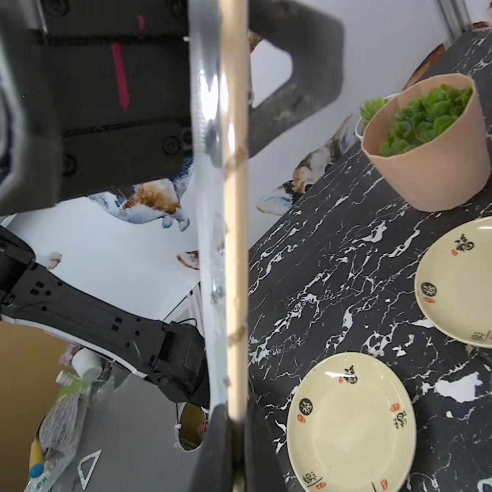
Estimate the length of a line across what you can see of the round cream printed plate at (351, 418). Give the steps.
Real size ≈ 14.5 cm
Edges: (287, 433), (415, 433)
Apparent size = 415 - 287 = 128 px
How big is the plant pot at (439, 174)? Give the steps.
Real size ≈ 16.0 cm
Edges: (400, 93), (478, 192)
Apparent size = √((478 - 400)² + (192 - 93)²) = 126 px
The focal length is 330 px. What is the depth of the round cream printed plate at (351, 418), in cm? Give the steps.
Depth = focal length × real size / apparent size = 330 × 14.5 / 128 = 37.4 cm
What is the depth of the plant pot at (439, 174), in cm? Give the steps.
Depth = focal length × real size / apparent size = 330 × 16.0 / 126 = 41.9 cm
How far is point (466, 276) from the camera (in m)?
0.368
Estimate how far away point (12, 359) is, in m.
0.893
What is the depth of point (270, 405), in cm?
45.6
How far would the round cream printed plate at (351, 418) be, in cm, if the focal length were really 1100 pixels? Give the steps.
Depth = focal length × real size / apparent size = 1100 × 14.5 / 128 = 124.6 cm
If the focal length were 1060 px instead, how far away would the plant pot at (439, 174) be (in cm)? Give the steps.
Depth = focal length × real size / apparent size = 1060 × 16.0 / 126 = 134.6 cm
